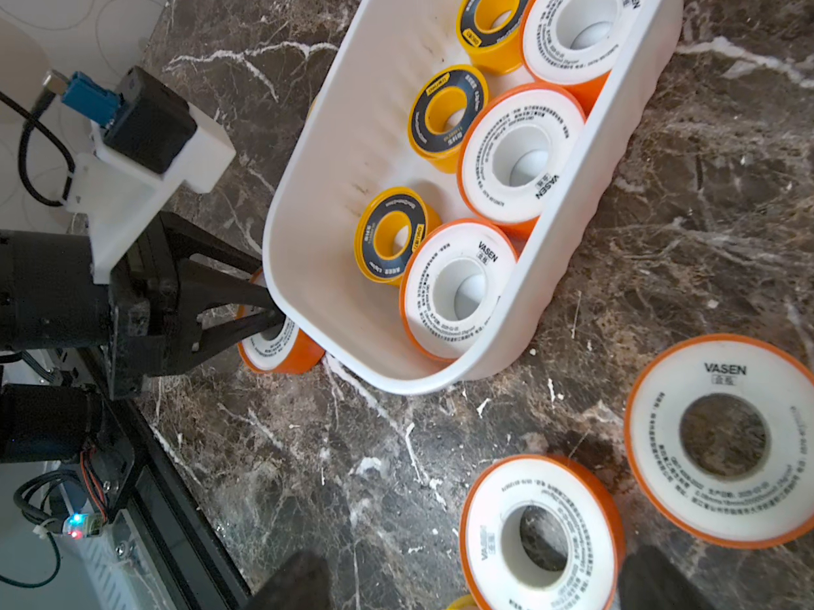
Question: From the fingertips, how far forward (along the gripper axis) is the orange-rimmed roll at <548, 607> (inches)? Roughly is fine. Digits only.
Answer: 2

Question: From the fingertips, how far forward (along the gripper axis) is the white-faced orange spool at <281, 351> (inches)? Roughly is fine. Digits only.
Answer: 7

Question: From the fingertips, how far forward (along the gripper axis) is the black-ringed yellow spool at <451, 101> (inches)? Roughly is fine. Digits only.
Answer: 9

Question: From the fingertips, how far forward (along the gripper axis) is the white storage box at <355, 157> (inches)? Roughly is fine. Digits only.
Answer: 9

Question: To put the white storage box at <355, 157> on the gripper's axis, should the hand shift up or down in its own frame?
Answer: up

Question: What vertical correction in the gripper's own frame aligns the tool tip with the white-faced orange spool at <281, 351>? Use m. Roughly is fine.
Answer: 0.06 down

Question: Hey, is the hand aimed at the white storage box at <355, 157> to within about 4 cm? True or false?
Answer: false

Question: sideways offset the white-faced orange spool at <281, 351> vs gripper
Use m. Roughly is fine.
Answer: 0.13 to the left

